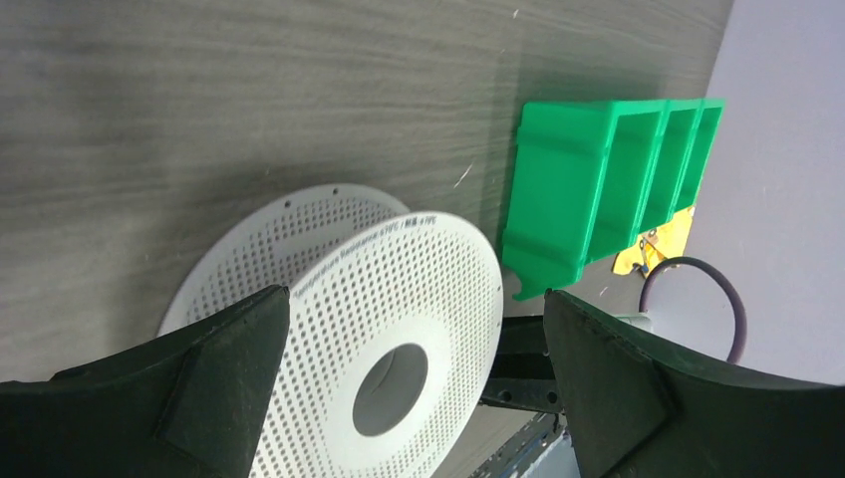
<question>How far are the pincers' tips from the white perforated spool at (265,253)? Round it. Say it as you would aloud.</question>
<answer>Eleven centimetres</answer>
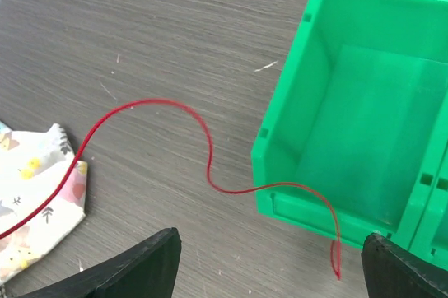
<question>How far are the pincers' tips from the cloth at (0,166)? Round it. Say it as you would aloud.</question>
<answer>Forty-three centimetres</answer>
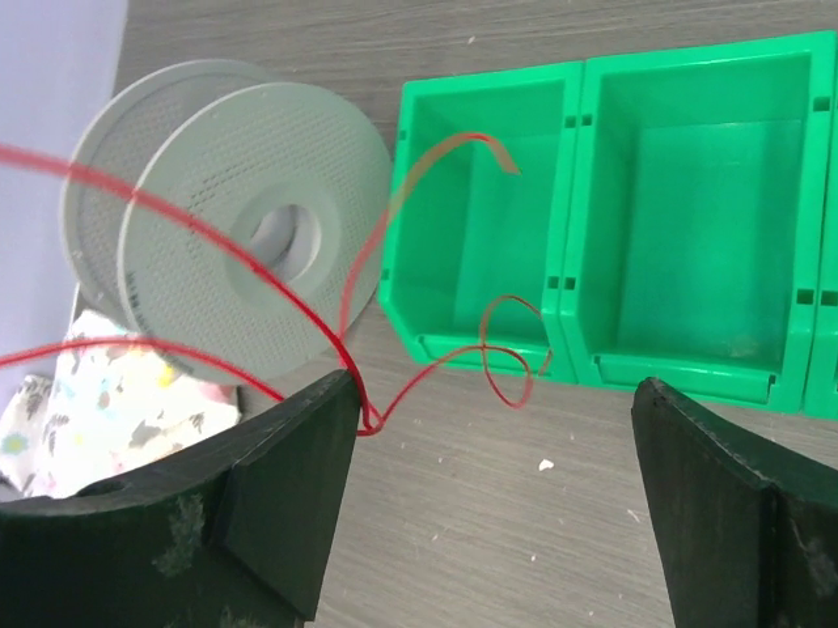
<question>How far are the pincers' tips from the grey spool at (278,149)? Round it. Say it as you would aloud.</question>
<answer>Twenty-five centimetres</answer>
